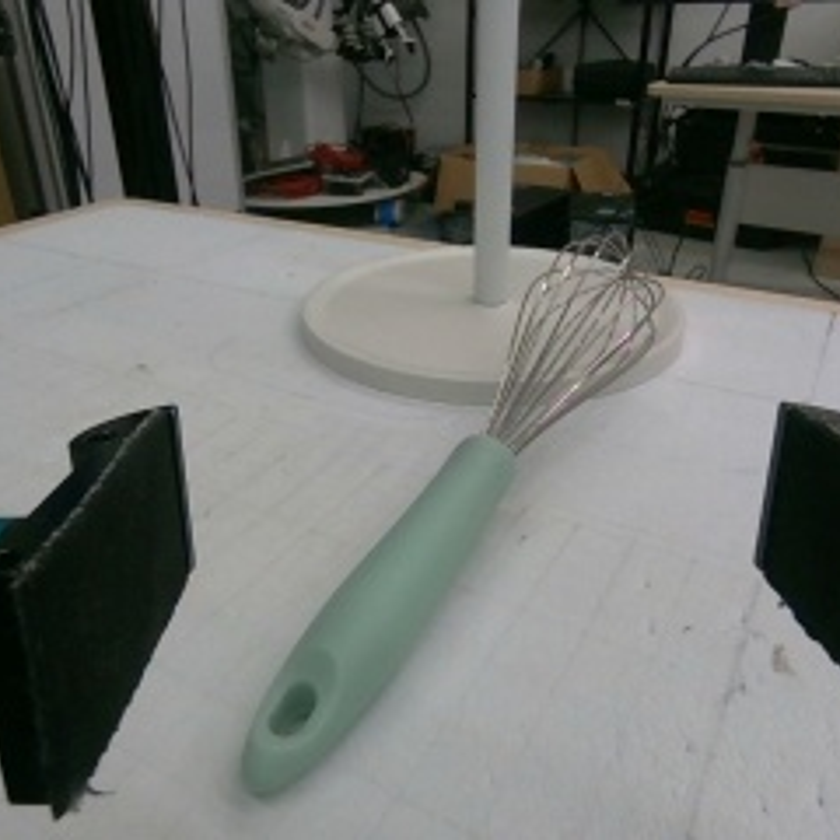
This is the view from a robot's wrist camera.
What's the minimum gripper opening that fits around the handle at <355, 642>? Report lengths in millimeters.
26 millimeters
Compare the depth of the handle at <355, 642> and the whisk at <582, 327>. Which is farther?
the whisk
